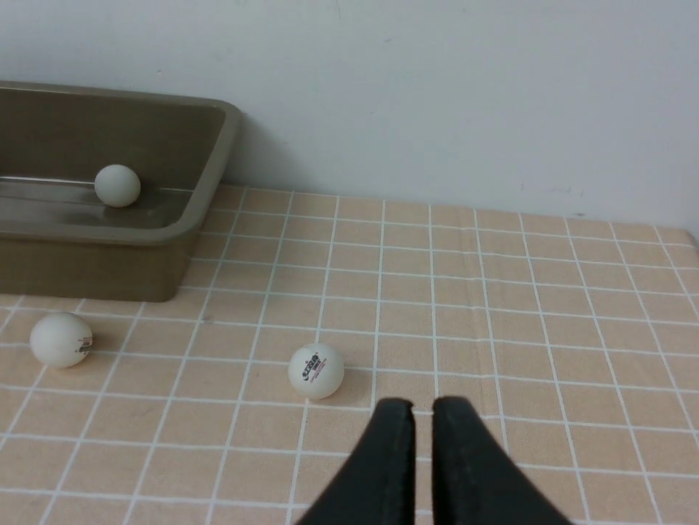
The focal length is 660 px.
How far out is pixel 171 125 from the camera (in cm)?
65.3

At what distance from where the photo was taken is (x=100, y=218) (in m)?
0.64

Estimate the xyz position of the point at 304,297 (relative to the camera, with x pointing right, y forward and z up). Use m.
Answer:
(-0.038, 0.572, -0.030)

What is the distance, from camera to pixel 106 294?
55.1cm

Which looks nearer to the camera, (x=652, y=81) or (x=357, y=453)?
(x=357, y=453)

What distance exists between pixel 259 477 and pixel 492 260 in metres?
0.31

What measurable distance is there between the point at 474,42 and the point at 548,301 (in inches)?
9.46

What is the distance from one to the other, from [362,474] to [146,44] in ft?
2.02

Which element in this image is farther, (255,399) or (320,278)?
(320,278)

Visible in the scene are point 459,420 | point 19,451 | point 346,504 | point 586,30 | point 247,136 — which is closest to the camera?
point 346,504

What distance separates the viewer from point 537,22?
0.57 m

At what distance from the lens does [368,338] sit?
536mm

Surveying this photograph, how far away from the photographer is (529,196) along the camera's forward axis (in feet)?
2.23

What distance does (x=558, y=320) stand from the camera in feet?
1.84

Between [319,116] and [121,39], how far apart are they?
0.621 ft

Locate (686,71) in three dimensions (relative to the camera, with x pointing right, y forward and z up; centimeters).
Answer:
(30.3, 57.8, 17.2)

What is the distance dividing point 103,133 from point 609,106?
48.2 cm

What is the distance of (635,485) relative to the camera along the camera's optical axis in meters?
0.44

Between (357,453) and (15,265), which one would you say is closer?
(357,453)

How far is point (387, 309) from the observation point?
0.56 meters

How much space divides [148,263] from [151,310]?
55mm

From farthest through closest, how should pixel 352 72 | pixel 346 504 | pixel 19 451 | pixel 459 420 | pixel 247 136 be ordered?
pixel 247 136, pixel 352 72, pixel 19 451, pixel 459 420, pixel 346 504

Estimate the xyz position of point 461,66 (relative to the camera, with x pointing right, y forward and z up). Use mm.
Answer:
(102, 602, 179)
